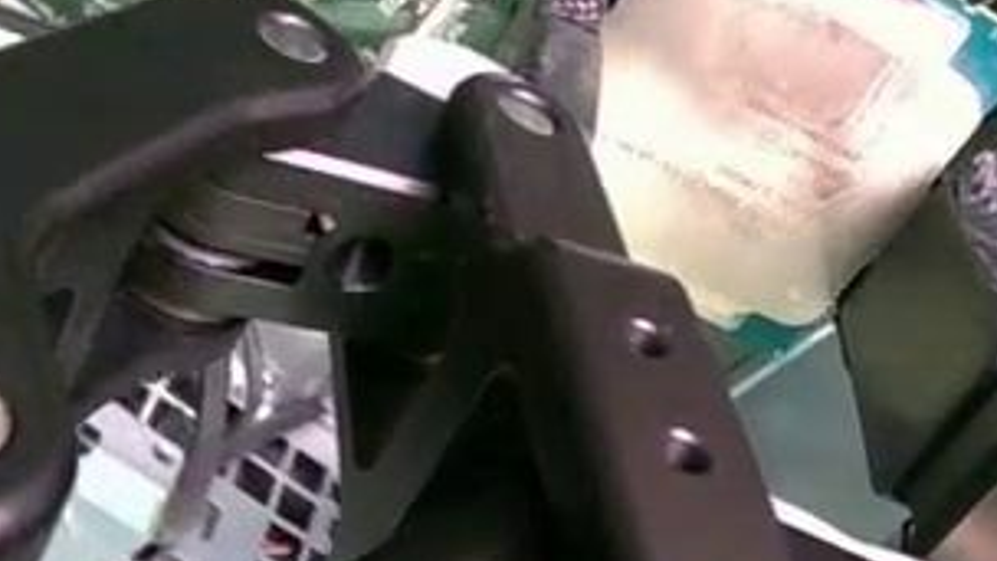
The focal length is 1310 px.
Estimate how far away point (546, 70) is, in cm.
12.6
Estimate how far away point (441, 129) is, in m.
0.113
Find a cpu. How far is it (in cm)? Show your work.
Pixel: (805, 109)
Edge pixels: (603, 16), (918, 206)
Span in pixels = √((918 − 603)² + (206 − 16)²) = 368 px
Actual span ≈ 4.3 cm
Depth = focal length × actual span / span in pixels = 1310 × 4.3 / 368 = 15.3 cm
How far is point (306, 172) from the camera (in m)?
0.100
